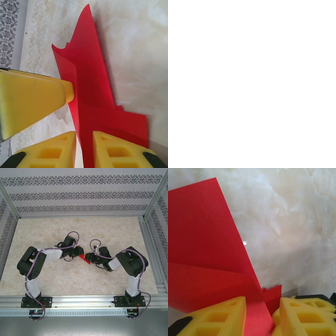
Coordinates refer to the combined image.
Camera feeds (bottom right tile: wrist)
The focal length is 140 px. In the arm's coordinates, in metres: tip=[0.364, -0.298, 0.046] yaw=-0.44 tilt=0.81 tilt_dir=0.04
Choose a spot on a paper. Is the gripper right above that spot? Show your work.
Paper: pixel (194, 238)
Going straight down, the gripper lands at: (246, 294)
Gap right in the image ~ -0.034 m
Gap up in the image ~ 0.045 m
Image right, in the arm's axes = (cos(yaw), sin(yaw)) = (cos(-0.44), sin(-0.44)) = (0.905, -0.426)
Image up, in the arm's axes = (-sin(yaw), cos(yaw)) = (0.426, 0.905)
Move = gap right * image right + gap up * image up = -0.034 * (0.905, -0.426) + 0.045 * (0.426, 0.905) = (-0.012, 0.055) m
Goal = tip + move = (0.364, -0.298) + (-0.012, 0.055) = (0.352, -0.243) m
Length of the move = sqrt((-0.012)**2 + 0.055**2) = 0.056 m
Lined up (within 0.02 m)? 0.056 >= 0.02, so no
